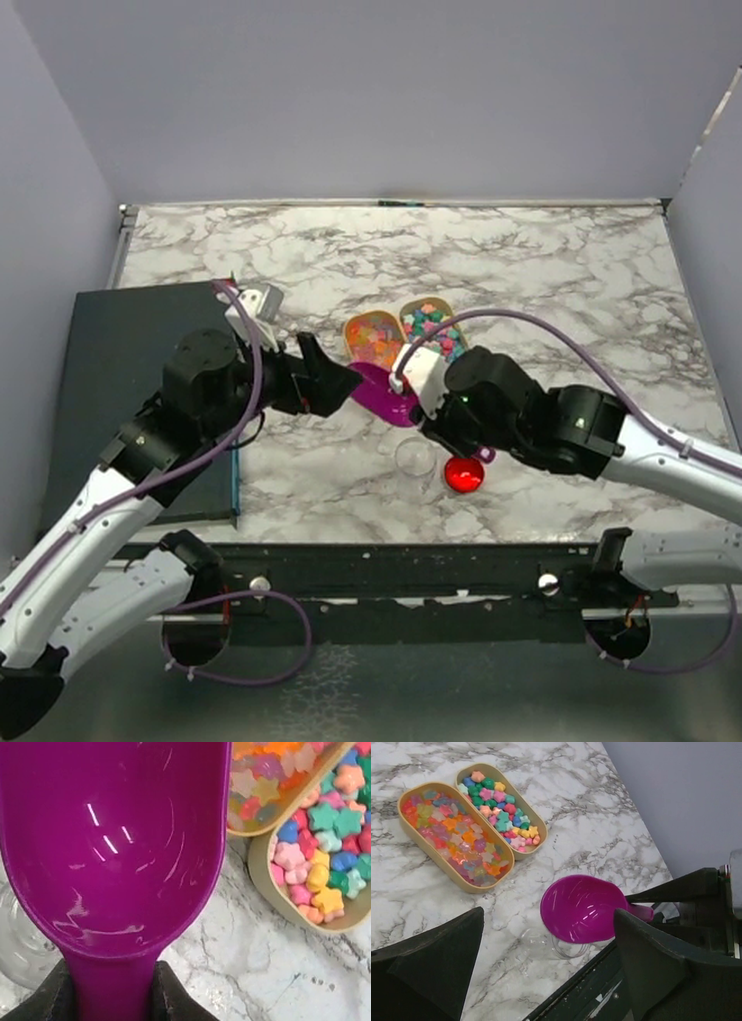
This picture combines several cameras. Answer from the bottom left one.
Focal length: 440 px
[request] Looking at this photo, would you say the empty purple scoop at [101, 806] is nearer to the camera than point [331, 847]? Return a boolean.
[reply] true
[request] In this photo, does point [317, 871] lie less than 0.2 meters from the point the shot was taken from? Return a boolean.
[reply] false
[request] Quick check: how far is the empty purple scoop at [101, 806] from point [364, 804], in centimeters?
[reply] 31.4 centimeters
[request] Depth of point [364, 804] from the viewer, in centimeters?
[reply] 38.0 centimeters
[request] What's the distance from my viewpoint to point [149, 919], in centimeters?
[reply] 11.5 centimeters
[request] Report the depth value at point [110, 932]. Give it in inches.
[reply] 4.5 inches
